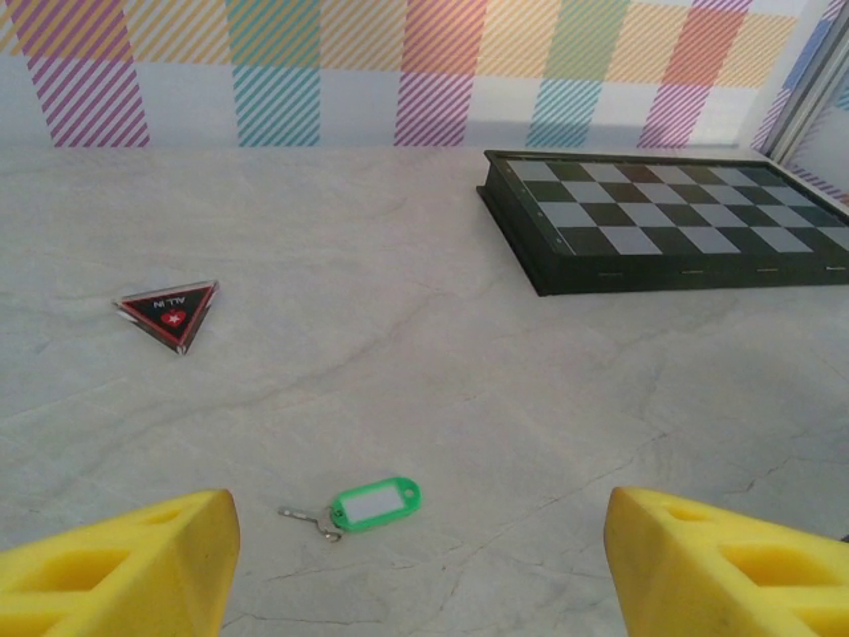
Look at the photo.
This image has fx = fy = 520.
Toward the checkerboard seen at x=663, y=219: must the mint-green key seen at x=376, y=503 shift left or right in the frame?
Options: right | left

right

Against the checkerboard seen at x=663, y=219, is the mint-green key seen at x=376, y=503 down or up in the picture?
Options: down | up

down

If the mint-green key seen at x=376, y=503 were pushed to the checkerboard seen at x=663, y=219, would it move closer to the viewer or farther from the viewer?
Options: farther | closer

farther

